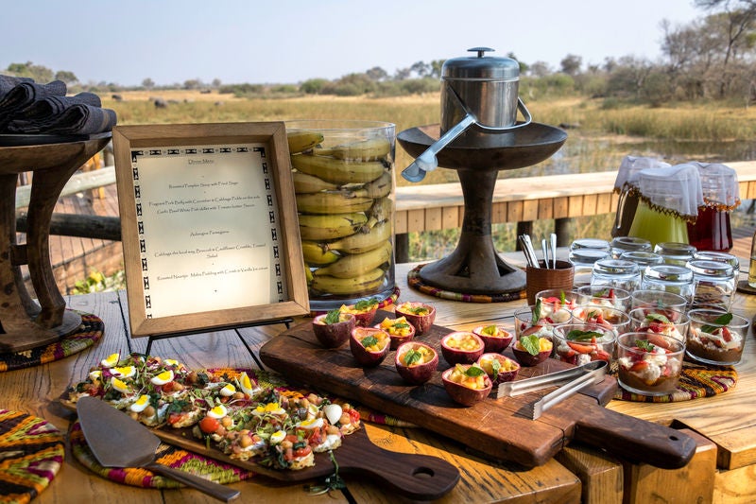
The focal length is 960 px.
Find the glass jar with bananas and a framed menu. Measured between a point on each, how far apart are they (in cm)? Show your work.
Glass jar with bananas: pixel (344, 208), depth ≈ 174.7 cm
Framed menu: pixel (207, 226), depth ≈ 161.0 cm
Gap across the image ≈ 22.9 cm
Depth gap = 174.7 - 161.0 = 13.7 cm
Total distance = √(gap across the image² + depth gap²) = √(22.9² + 13.7²) = 26.7 cm
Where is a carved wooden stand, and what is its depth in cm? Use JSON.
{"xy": [478, 202], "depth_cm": 191.1}
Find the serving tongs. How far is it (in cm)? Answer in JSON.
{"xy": [553, 379], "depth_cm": 138.5}
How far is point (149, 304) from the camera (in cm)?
154.8
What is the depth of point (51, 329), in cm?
165.3
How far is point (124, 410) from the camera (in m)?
1.328
